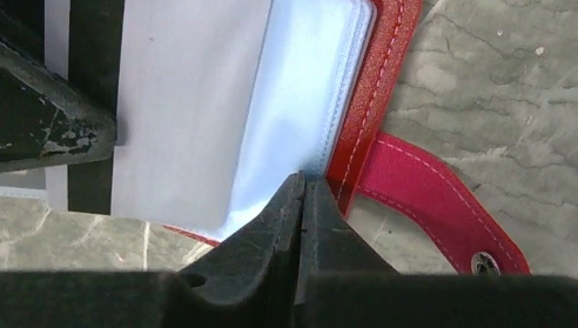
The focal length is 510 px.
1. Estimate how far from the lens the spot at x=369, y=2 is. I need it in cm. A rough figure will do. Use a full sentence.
The estimated depth of the spot at x=369, y=2 from the camera is 12 centimeters.
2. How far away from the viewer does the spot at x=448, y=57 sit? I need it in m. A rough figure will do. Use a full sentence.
The spot at x=448, y=57 is at a depth of 0.12 meters.
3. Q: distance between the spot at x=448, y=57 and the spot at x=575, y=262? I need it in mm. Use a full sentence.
The spot at x=448, y=57 and the spot at x=575, y=262 sit about 70 millimeters from each other.
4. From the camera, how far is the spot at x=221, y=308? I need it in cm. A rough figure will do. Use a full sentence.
The camera is separated from the spot at x=221, y=308 by 4 centimeters.
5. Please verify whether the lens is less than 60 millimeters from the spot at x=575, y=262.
No
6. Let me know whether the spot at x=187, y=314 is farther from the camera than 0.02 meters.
Yes
